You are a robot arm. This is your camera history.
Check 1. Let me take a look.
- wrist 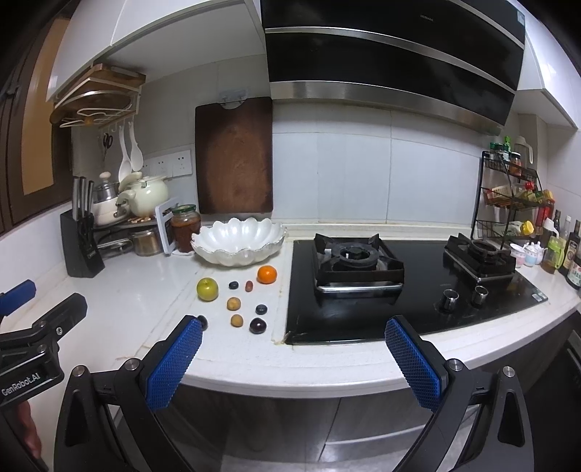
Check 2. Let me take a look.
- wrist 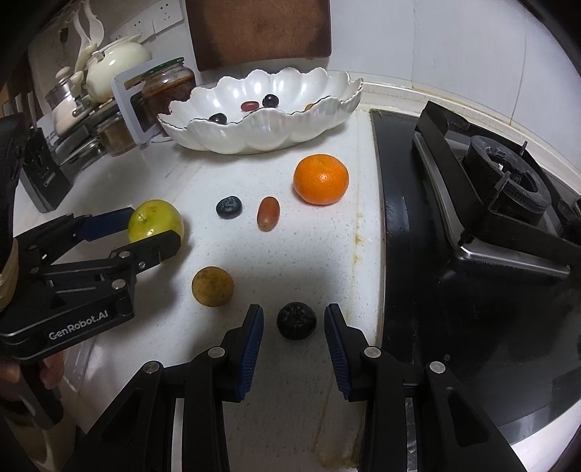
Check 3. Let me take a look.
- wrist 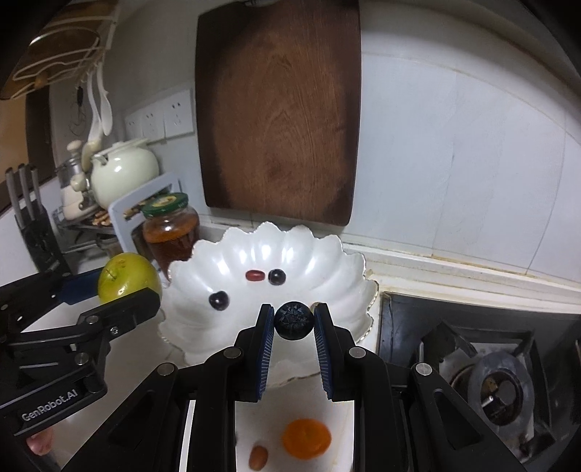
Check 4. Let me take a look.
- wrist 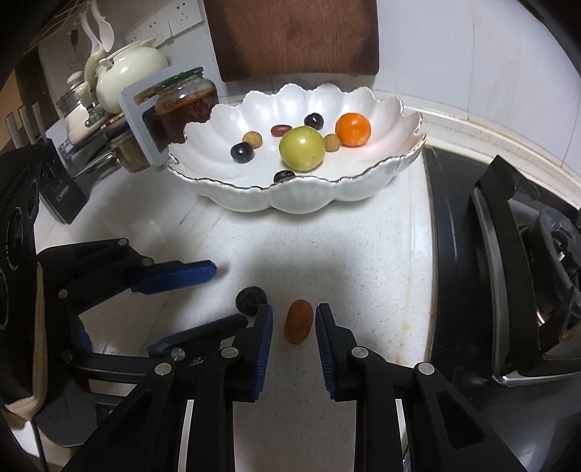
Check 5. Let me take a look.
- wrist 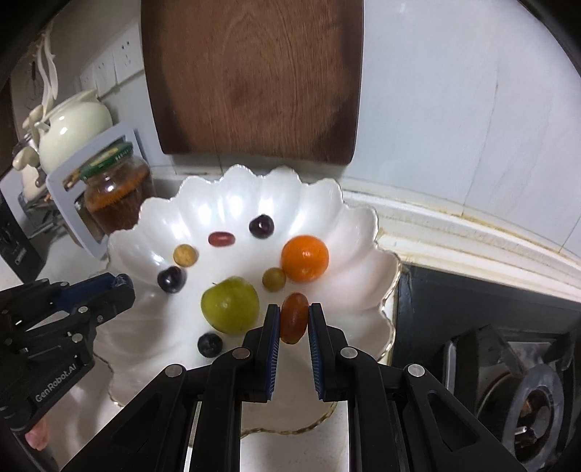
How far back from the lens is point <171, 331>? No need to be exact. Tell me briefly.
Along the camera's viewing axis, point <171, 331> is 19 cm out.
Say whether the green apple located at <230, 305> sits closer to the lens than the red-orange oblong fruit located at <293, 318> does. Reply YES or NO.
NO
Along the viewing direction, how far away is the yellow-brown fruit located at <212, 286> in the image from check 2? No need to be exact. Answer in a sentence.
The yellow-brown fruit located at <212, 286> in the image from check 2 lies at roughly 13 cm from the camera.
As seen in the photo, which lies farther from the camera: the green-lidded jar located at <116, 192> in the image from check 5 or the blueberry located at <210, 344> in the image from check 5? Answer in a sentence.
Looking at the green-lidded jar located at <116, 192> in the image from check 5 and the blueberry located at <210, 344> in the image from check 5, the one further back is the green-lidded jar.
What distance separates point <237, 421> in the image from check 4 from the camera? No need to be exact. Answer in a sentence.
The camera's distance to point <237, 421> in the image from check 4 comes out to 11 cm.
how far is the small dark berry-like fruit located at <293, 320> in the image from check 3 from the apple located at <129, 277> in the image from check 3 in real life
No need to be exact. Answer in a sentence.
Taking depth into account, the apple located at <129, 277> in the image from check 3 and the small dark berry-like fruit located at <293, 320> in the image from check 3 are 10 cm apart.
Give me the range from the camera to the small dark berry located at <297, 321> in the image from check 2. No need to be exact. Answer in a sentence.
The picture puts the small dark berry located at <297, 321> in the image from check 2 at a depth of 12 cm.
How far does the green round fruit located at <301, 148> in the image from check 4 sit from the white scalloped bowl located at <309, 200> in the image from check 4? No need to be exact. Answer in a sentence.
The direct distance between the white scalloped bowl located at <309, 200> in the image from check 4 and the green round fruit located at <301, 148> in the image from check 4 works out to 8 cm.
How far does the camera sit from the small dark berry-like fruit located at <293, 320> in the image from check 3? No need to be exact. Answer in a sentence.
Seen from the camera, the small dark berry-like fruit located at <293, 320> in the image from check 3 lies at a depth of 11 cm.
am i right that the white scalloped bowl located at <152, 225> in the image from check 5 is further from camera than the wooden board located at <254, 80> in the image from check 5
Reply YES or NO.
YES
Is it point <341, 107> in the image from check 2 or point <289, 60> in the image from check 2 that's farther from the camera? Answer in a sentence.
Between point <341, 107> in the image from check 2 and point <289, 60> in the image from check 2, the more distant from the lens is point <289, 60> in the image from check 2.
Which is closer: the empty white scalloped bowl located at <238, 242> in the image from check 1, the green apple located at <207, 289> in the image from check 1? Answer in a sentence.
Comparing the empty white scalloped bowl located at <238, 242> in the image from check 1 and the green apple located at <207, 289> in the image from check 1, the smaller distance from the camera belongs to the green apple.
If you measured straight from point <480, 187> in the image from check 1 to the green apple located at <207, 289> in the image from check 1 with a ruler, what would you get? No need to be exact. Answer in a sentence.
Between point <480, 187> in the image from check 1 and the green apple located at <207, 289> in the image from check 1, the distance is 105 cm.
